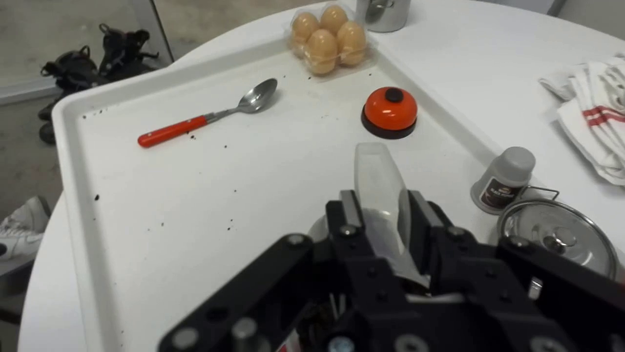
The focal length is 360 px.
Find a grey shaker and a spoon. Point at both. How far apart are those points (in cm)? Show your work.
Grey shaker: pixel (503, 178), depth: about 35.3 cm
Spoon: pixel (253, 98), depth: about 47.8 cm
Difference in the image plane: about 28.8 cm
Depth difference = 47.8 - 35.3 = 12.5 cm
Total distance = sqrt(difference in the image plane^2 + depth difference^2) = sqrt(28.8^2 + 12.5^2) = 31.4 cm
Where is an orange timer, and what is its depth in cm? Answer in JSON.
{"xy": [391, 110], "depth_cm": 43.1}
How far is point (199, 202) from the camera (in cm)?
40.3
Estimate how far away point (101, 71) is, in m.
1.463
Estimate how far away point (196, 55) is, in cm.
52.6
